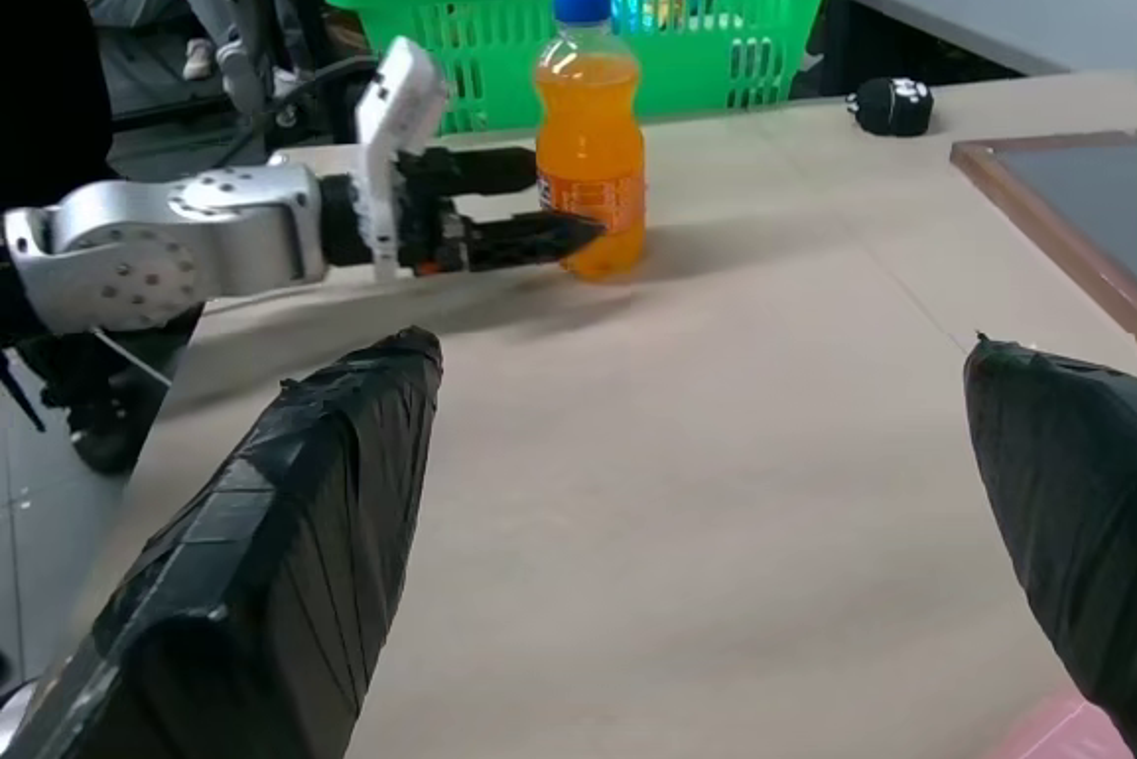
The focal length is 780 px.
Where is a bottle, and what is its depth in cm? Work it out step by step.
Position in the image: (588, 69)
Edge pixels: (539, 132), (640, 129)
Apparent size = √((640 − 539)² + (132 − 129)²) = 101 px
Real size ≈ 5.3 cm
Depth = focal length × real size / apparent size = 780 × 5.3 / 101 = 40.9 cm
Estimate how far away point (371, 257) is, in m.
0.406
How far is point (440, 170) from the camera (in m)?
0.389
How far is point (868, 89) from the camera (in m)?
0.592
